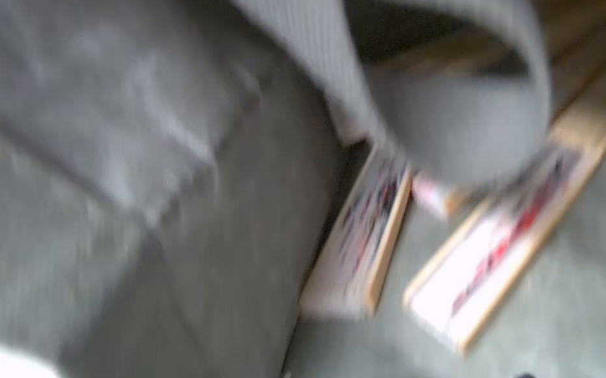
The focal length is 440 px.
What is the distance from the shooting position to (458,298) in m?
0.159

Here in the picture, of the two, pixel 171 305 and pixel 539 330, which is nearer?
pixel 171 305

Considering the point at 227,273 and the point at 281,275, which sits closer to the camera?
the point at 227,273

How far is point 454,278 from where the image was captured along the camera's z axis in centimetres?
16.6

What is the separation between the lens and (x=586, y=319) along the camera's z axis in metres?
0.133

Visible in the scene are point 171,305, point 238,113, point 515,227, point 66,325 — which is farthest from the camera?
point 515,227

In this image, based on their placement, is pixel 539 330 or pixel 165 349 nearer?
pixel 165 349

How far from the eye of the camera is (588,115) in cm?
19.4

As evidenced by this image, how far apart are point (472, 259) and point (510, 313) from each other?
0.084 ft

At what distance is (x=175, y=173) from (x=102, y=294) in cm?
3.1

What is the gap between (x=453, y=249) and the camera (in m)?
0.176

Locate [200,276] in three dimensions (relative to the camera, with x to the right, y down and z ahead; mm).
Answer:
(-25, 21, 126)

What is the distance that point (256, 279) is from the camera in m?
0.156

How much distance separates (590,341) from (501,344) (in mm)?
29

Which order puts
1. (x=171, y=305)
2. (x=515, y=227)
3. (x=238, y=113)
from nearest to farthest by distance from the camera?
(x=171, y=305), (x=238, y=113), (x=515, y=227)

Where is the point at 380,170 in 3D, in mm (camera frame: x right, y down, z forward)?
(42, -10, 228)

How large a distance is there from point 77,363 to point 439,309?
112 mm

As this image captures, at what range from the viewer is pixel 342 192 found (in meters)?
0.232

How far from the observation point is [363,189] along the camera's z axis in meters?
0.222

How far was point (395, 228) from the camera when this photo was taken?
0.195 m

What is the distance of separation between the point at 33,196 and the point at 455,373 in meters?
0.126

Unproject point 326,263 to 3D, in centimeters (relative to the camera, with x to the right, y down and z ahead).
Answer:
(1.2, 3.0, 19.6)
